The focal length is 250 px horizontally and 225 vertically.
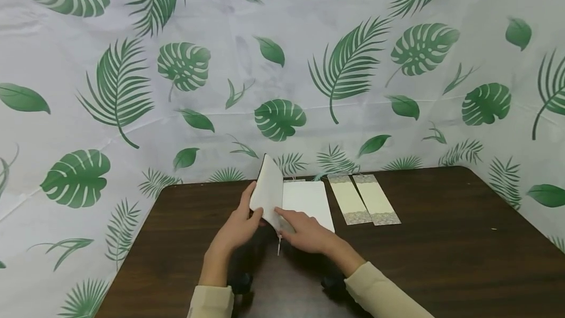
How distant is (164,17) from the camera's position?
56.4 centimetres

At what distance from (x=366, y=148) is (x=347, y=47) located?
0.351 meters

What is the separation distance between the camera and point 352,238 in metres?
0.627

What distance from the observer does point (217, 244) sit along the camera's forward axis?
0.491 meters

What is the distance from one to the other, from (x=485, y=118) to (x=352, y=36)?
1.643 ft

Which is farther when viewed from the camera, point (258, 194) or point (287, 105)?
point (287, 105)

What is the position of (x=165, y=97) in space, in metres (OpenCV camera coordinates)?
(-0.319, -0.187, 0.686)

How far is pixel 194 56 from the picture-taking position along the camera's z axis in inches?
24.23

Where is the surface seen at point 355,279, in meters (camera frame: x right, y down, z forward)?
(0.129, 0.237, 0.464)

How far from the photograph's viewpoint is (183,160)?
2.630 feet

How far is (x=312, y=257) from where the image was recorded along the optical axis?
606 mm

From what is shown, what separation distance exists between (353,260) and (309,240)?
93 millimetres

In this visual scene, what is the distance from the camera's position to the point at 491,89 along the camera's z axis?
2.301 feet

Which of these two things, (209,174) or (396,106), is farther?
(209,174)

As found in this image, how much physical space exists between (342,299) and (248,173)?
0.473 meters

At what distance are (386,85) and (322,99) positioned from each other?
17.6cm

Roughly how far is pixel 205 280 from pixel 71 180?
36.7cm

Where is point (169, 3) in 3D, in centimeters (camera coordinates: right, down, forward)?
(-25.1, -38.3, 54.7)

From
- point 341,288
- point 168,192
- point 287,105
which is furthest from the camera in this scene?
point 168,192

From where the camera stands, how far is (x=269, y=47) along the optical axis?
0.604m

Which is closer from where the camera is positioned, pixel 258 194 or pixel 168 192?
pixel 258 194

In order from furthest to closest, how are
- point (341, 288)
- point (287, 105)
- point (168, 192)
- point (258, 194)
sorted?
point (168, 192) → point (287, 105) → point (258, 194) → point (341, 288)

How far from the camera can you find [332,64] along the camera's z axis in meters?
0.634
